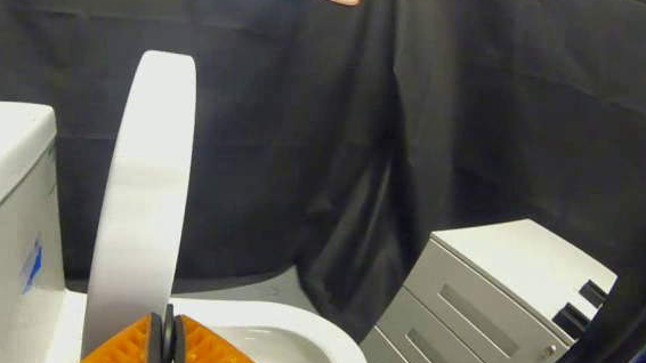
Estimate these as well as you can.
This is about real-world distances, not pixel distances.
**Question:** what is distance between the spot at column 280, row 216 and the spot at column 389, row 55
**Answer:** Around 85.2 centimeters.

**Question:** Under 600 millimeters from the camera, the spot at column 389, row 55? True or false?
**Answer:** false

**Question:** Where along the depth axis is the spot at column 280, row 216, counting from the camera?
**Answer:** Close to 145.0 centimeters.

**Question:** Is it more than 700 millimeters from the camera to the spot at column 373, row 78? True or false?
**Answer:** true

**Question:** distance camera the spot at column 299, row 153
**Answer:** 137.0 centimeters.

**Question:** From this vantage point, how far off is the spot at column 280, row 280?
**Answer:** Close to 159.3 centimeters.

